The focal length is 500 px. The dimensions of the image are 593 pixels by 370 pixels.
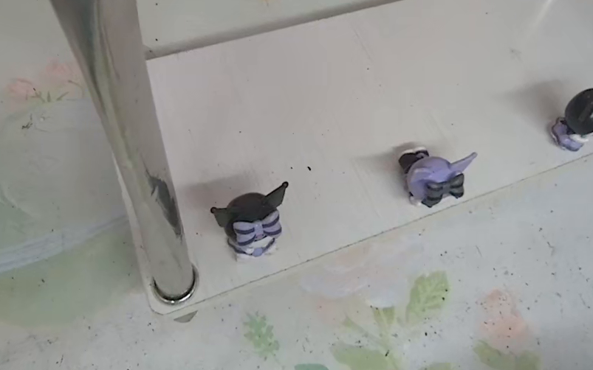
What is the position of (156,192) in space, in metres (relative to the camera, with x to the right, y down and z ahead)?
(-0.060, 0.002, 0.210)

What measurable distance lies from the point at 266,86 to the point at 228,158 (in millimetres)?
73

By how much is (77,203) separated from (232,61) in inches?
6.84

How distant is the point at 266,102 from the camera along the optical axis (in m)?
0.410

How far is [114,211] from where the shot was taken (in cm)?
42.0

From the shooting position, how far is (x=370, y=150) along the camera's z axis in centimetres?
40.2

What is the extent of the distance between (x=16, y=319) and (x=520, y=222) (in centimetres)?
43.3

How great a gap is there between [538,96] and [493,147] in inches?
2.97

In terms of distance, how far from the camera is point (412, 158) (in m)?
0.387

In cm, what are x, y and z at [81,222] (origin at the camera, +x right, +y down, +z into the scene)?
(-18.0, 2.9, 41.4)

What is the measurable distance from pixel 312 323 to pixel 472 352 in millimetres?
131

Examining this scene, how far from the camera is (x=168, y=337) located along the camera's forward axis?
38.5 centimetres

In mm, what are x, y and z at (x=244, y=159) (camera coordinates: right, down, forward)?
(-41, -20, 384)

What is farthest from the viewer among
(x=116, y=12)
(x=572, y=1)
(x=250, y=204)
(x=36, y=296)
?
(x=572, y=1)

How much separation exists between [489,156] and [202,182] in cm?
23.5

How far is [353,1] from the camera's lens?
56.4cm

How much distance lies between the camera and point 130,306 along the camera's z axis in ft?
1.283

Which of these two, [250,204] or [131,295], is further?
[131,295]

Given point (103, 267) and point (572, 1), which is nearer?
point (103, 267)

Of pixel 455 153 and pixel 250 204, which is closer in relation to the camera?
pixel 250 204

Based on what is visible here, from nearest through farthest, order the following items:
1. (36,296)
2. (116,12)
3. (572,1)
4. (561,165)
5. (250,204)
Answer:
1. (116,12)
2. (250,204)
3. (36,296)
4. (561,165)
5. (572,1)

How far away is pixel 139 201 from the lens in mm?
208

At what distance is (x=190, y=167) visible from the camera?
37.5 centimetres
